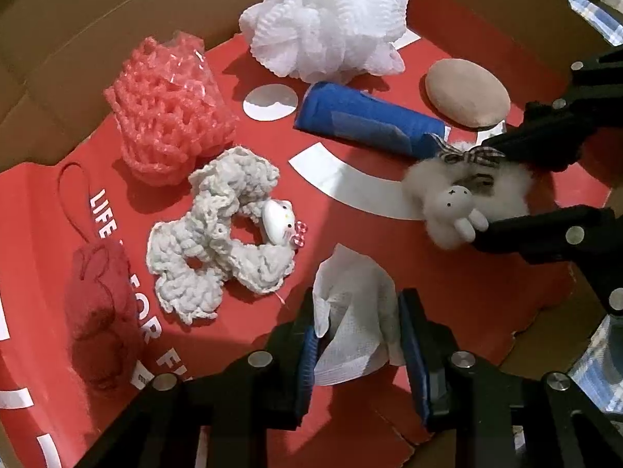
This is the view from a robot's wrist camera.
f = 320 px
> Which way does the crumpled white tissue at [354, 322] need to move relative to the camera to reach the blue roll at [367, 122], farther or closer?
Farther.
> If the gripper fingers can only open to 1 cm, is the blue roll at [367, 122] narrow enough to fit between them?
No.
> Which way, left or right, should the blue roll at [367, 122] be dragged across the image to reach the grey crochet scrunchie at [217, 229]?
Left.
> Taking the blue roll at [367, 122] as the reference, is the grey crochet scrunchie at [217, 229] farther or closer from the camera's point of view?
Closer.
